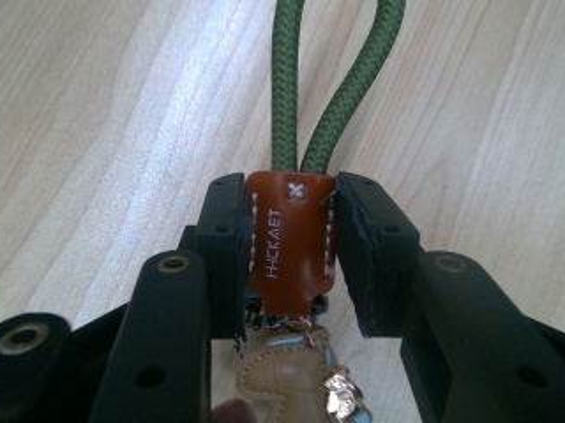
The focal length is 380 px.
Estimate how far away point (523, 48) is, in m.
0.160
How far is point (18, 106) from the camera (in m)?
0.139
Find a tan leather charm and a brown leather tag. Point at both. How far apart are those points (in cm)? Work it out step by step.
Tan leather charm: at (286, 369), depth ≈ 9.3 cm
Brown leather tag: at (290, 200), depth ≈ 9.5 cm
Gap across the image ≈ 4.1 cm
Depth gap = 9.5 − 9.3 = 0.2 cm
Straight-line distance = √(gap across the image² + depth gap²) = √(4.1² + 0.2²) = 4.1 cm
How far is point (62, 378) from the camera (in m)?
0.056
